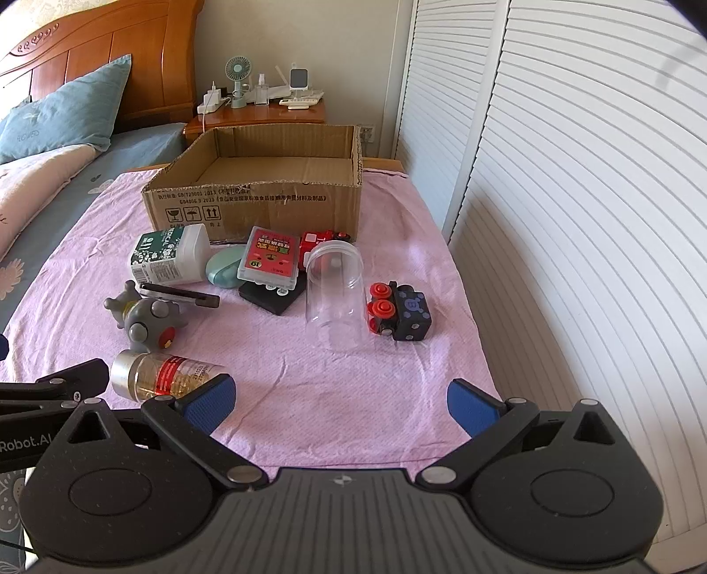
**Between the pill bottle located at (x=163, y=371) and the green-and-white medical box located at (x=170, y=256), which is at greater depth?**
green-and-white medical box

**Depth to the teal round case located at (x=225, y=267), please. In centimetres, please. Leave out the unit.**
31

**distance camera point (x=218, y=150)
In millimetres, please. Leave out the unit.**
501

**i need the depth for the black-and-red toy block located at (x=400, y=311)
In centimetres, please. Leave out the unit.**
27

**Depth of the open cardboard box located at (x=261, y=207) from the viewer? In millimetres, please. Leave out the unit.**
330

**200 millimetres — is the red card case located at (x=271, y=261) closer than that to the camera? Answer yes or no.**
no

